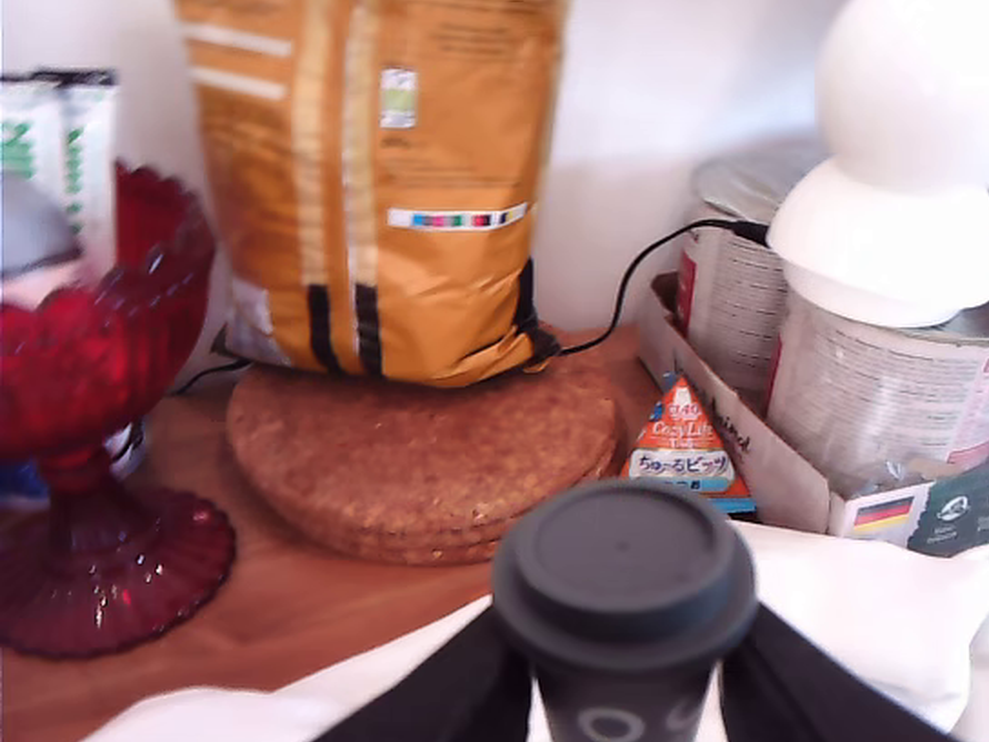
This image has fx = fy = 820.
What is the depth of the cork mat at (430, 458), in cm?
36.5
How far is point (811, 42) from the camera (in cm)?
45.6
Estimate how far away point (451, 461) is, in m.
0.358
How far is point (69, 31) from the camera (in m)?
0.320
